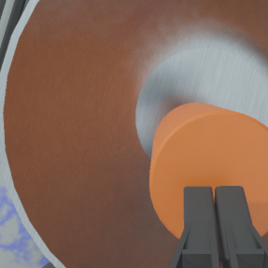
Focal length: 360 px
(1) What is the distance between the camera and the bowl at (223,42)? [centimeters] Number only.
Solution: 19.3
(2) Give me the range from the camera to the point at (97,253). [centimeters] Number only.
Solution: 17.5
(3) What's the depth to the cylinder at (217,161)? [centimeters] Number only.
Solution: 11.9
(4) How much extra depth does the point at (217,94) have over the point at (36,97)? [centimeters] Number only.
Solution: 2.8
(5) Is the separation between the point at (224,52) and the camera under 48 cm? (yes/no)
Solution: yes
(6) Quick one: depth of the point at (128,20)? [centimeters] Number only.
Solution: 18.2
